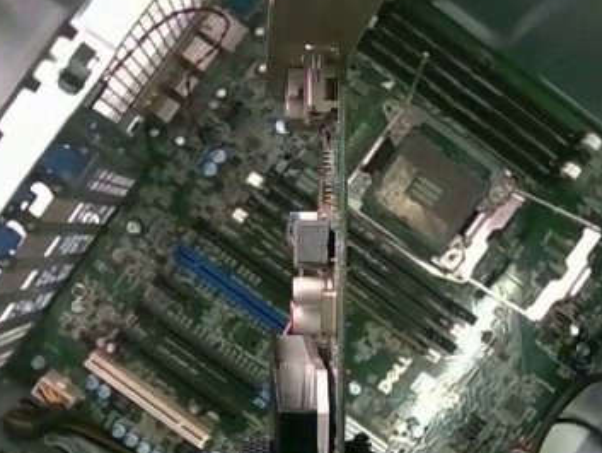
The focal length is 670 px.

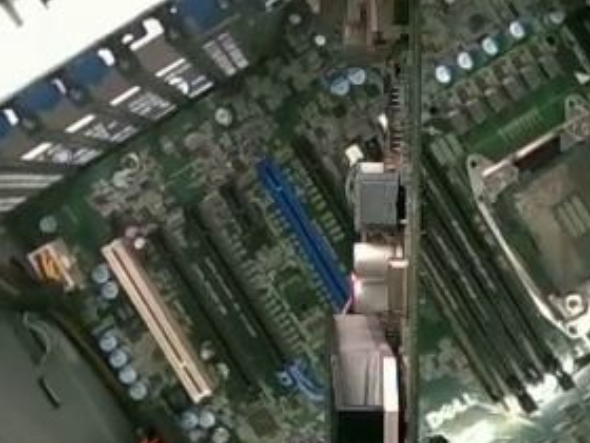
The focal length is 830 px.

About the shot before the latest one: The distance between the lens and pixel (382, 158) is 40.5cm.
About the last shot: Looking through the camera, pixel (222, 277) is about 40.6cm away.
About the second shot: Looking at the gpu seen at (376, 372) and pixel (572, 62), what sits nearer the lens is the gpu seen at (376, 372).
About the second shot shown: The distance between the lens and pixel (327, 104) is 40.1cm.
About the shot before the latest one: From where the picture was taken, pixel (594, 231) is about 36.3cm away.
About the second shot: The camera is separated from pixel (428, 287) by 40.1cm.
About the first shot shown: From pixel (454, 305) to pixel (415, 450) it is 9.2cm.
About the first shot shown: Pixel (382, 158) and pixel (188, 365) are 17.0cm apart.
